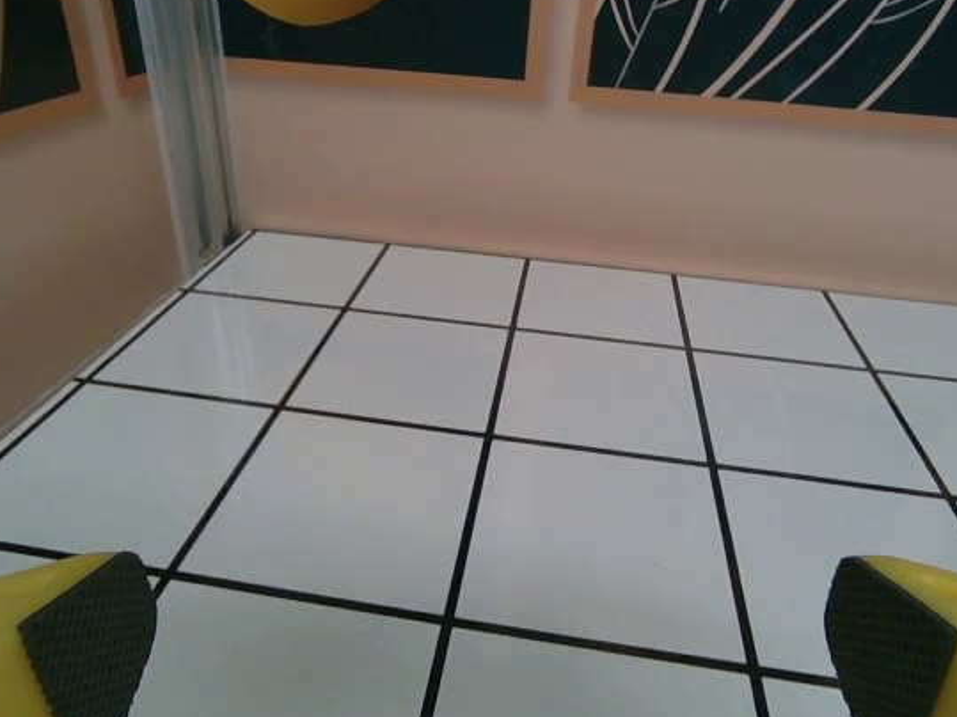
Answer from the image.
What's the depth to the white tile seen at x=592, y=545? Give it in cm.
approx. 26.6cm
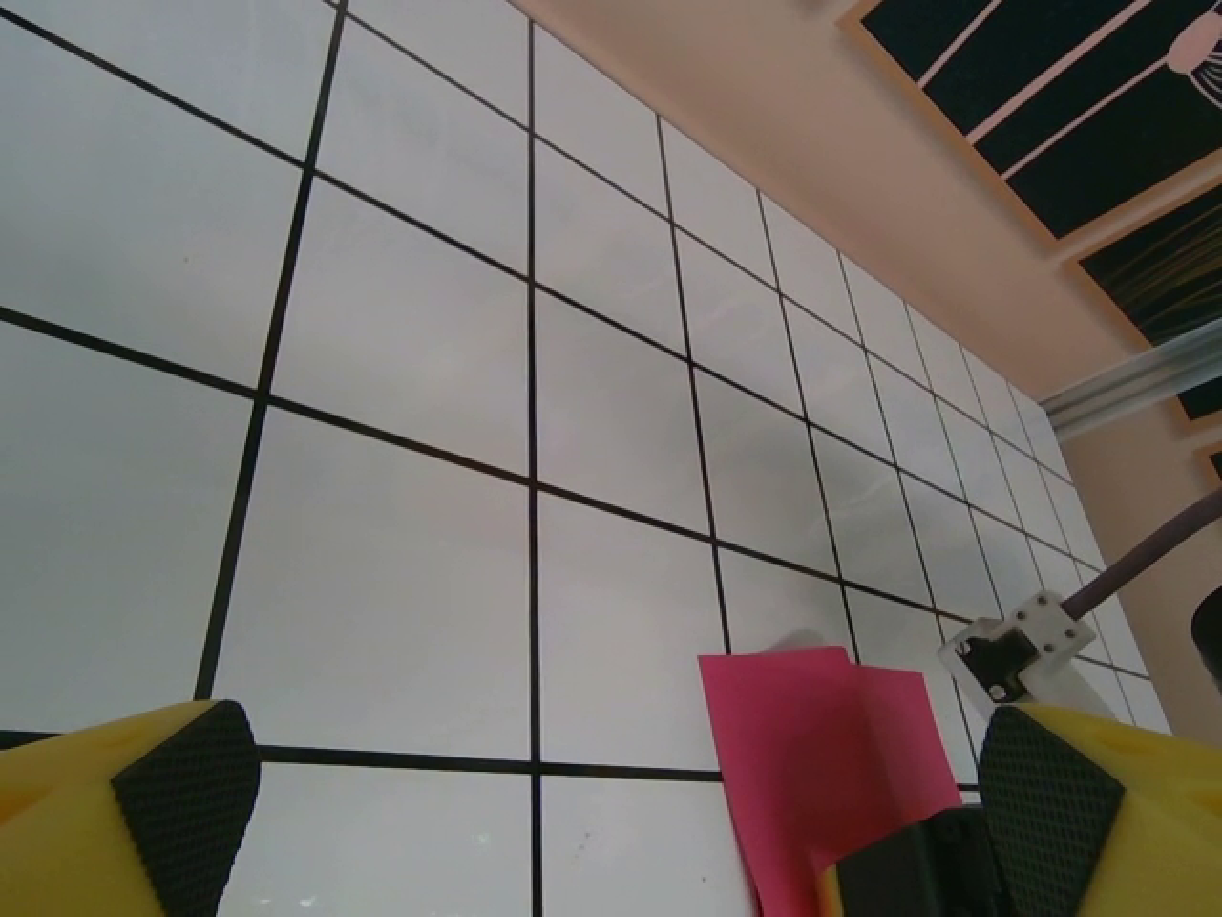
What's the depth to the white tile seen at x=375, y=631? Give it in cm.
approx. 21.9cm
